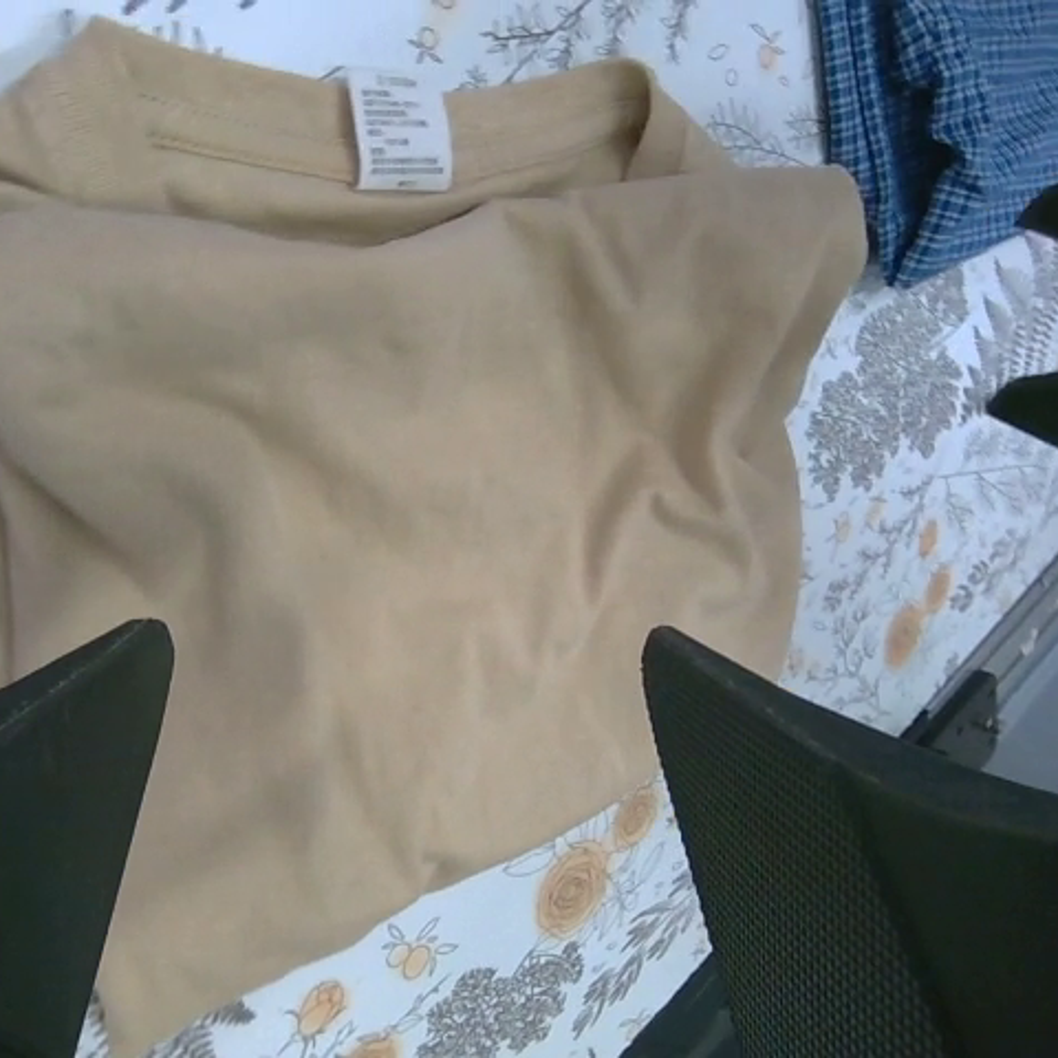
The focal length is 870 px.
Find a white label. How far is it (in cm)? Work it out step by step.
Location: (397, 115)
Endpoints: (398, 73), (398, 190)
Size in pixels = 190 − 73 = 117 px
Physical size ≈ 3.1 cm
Depth = focal length × physical size ÷ size in pixels = 870 × 3.1 ÷ 117 = 23.1 cm
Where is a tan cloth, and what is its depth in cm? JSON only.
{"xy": [408, 450], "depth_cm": 24.1}
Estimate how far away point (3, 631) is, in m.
0.20
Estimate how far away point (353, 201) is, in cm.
23.3
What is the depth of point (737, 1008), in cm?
10.6
